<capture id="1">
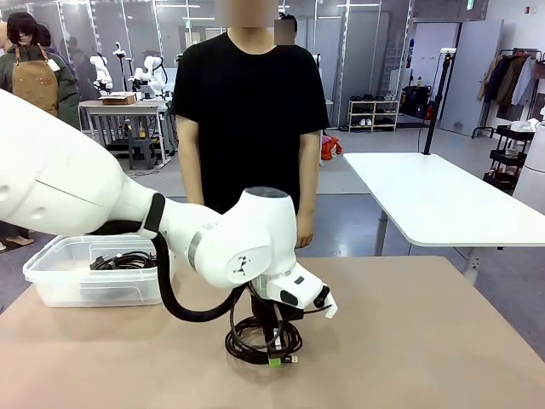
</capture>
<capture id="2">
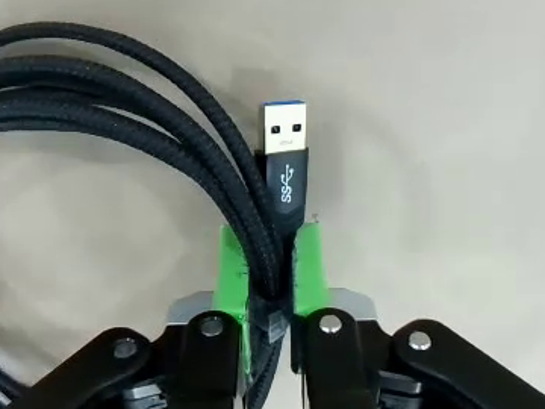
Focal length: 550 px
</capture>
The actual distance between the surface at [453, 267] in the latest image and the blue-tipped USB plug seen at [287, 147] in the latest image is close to 84 millimeters.
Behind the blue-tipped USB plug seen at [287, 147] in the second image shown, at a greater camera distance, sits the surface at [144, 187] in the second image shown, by 25 millimeters.
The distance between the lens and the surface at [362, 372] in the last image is 99 millimeters.
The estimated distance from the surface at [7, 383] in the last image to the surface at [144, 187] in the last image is 101 millimeters.
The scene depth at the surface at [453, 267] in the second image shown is 184 millimeters.
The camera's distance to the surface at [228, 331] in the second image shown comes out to 112 millimeters.
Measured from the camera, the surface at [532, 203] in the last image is 172 millimeters away.
